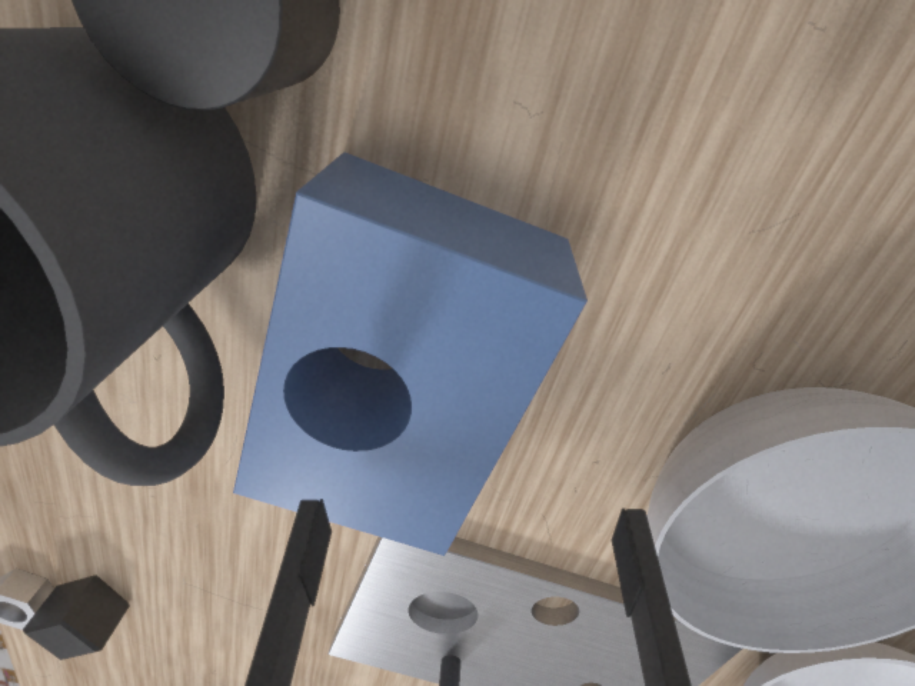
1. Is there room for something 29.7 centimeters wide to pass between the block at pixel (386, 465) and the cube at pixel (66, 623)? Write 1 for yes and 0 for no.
0
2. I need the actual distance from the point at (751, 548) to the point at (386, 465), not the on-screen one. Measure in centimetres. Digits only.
15.5
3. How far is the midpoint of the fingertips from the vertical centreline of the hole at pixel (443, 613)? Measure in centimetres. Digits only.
12.7
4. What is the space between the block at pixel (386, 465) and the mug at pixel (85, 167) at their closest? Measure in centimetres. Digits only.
0.9
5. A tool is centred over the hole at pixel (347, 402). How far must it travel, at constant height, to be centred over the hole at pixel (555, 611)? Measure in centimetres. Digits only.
15.5
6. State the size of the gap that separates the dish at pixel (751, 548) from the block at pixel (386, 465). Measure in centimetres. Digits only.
6.2
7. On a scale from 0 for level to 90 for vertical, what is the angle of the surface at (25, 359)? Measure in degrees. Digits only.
90
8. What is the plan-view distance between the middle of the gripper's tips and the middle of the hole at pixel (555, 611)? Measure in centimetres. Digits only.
12.5
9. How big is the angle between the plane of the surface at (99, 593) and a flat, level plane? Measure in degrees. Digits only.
90
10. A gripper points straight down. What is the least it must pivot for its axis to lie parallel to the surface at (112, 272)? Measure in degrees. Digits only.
0
